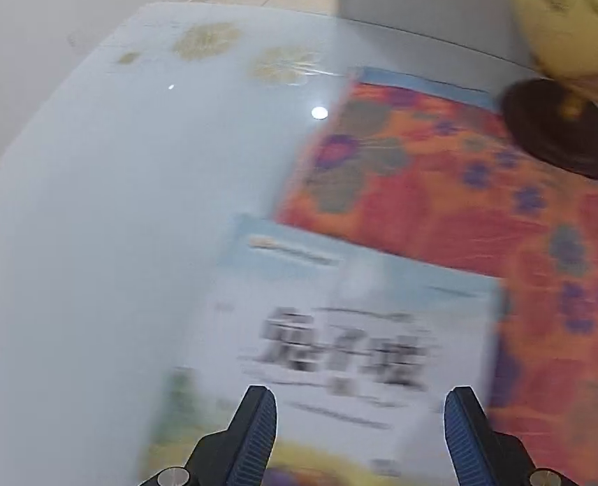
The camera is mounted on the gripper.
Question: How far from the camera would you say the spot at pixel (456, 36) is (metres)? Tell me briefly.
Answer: From the lens, the spot at pixel (456, 36) is about 0.437 metres away.

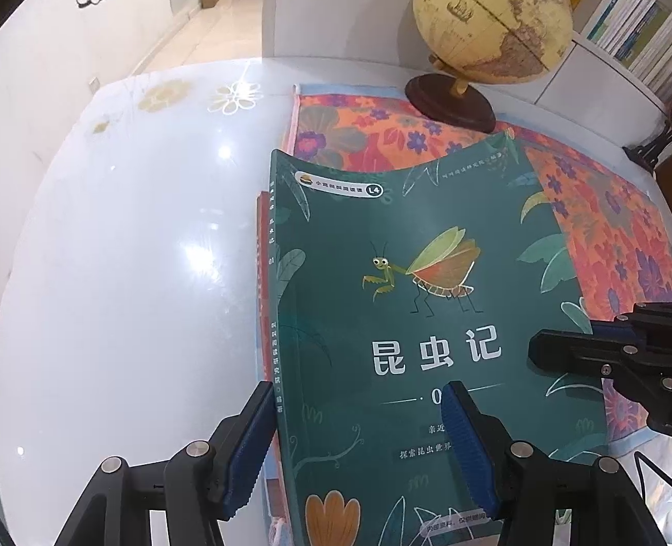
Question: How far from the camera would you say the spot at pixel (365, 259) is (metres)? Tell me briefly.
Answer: From the lens, the spot at pixel (365, 259) is about 0.159 metres away.

